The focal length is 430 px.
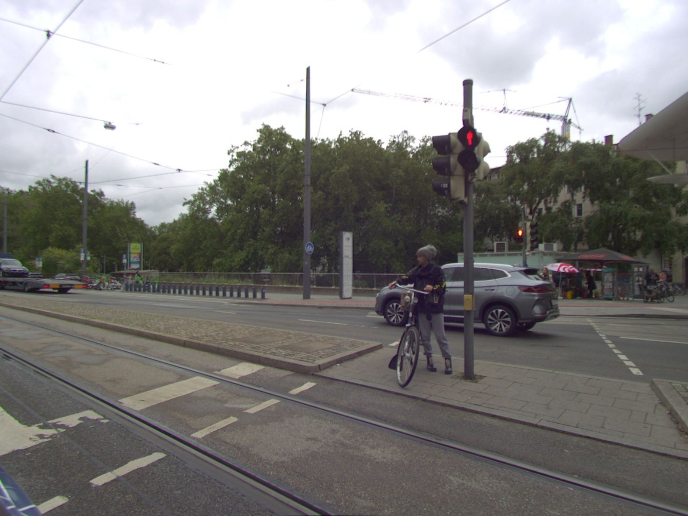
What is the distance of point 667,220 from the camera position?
40.3 meters

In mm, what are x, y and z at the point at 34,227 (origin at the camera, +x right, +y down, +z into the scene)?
(-55123, -5270, 74745)

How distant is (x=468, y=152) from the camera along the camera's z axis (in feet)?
17.2

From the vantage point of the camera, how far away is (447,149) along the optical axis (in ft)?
18.8

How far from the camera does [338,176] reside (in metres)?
50.6

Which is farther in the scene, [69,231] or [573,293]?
[69,231]

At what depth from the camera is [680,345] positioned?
8409 mm

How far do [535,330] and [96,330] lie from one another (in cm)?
979

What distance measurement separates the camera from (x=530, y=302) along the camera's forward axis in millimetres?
9628

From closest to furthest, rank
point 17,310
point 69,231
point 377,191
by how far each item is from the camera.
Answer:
point 17,310
point 377,191
point 69,231

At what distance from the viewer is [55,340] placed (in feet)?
27.1

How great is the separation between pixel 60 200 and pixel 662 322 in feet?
286

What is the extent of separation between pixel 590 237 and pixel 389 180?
2409 cm

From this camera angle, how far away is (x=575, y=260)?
1129 inches

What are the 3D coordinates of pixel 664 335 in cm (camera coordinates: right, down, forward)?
(732, 172, 1002)

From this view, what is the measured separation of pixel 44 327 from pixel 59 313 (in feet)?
9.02

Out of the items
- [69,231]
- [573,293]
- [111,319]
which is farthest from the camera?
[69,231]

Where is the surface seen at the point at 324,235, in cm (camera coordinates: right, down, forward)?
(-253, -272, 5431)

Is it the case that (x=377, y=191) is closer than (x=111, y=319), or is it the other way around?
(x=111, y=319)

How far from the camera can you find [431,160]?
18.5ft

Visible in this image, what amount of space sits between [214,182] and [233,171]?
3.89 metres

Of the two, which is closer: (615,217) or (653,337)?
(653,337)

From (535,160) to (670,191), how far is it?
13803mm
